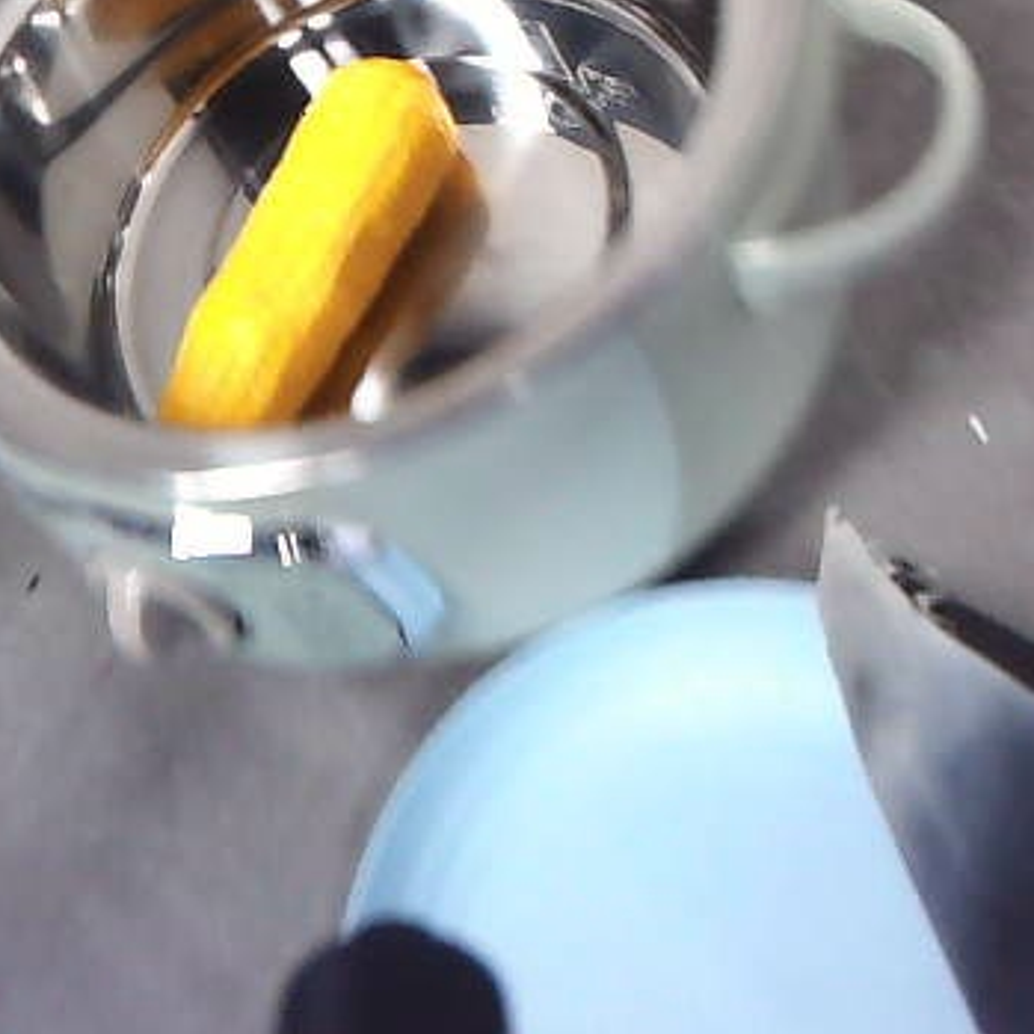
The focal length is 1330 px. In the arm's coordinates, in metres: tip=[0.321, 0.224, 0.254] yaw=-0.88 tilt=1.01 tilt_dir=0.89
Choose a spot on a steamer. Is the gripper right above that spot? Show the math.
Steamer: at (588, 475)
Spot straight below the gripper: (657, 974)
Error right in the image ≈ 0.006 m (measured in the arm's xy plane; from this camera angle, the point appears left of the landing spot)
Error up in the image ≈ 0.084 m
Image right, in the arm's axes = (cos(yaw), sin(yaw)) = (cos(-0.88), sin(-0.88)) = (0.637, -0.771)
Image up, in the arm's axes = (-sin(yaw), cos(yaw)) = (0.771, 0.637)
Move = error right × image right + error up × image up = 0.006 × (0.637, -0.771) + 0.084 × (0.771, 0.637) = (0.069, 0.049) m
New position = tip + move = (0.321, 0.224) + (0.069, 0.049) = (0.390, 0.273) m
Length of the move = √(0.069² + 0.049²) = 0.085 m
Lined up (within 0.02 m)? 0.085 ≥ 0.02, so no
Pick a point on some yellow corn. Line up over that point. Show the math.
Yellow corn: at (306, 238)
Spot straight below the gripper: (657, 974)
Error right in the image ≈ -0.063 m
Error up in the image ≈ 0.169 m
Image right, in the arm's axes = (cos(yaw), sin(yaw)) = (cos(-0.88), sin(-0.88)) = (0.637, -0.771)
Image up, in the arm's axes = (-sin(yaw), cos(yaw)) = (0.771, 0.637)
Move = error right × image right + error up × image up = -0.063 × (0.637, -0.771) + 0.169 × (0.771, 0.637) = (0.090, 0.156) m
New position = tip + move = (0.321, 0.224) + (0.090, 0.156) = (0.411, 0.380) m
Length of the move = √(0.090² + 0.156²) = 0.180 m
Lined up already (within 0.02 m)? 0.180 ≥ 0.02, so no
